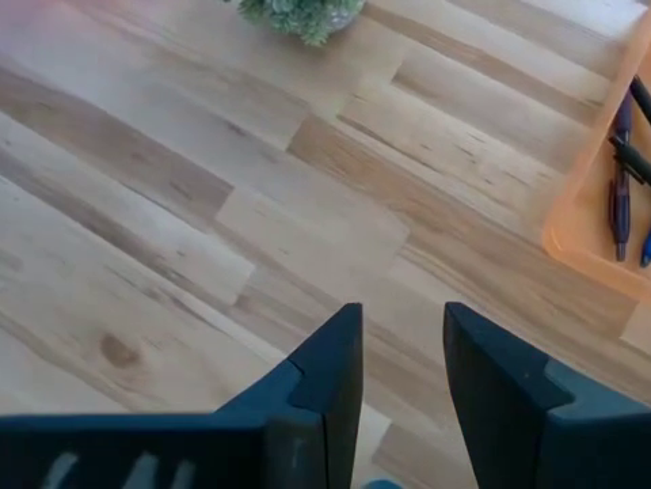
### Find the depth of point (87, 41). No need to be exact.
It's roughly 40 centimetres from the lens.

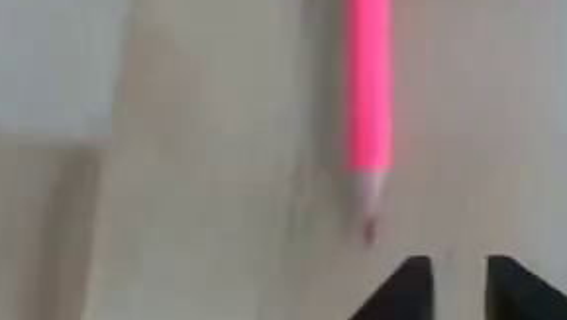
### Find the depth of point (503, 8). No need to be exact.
It's roughly 11 centimetres from the lens.

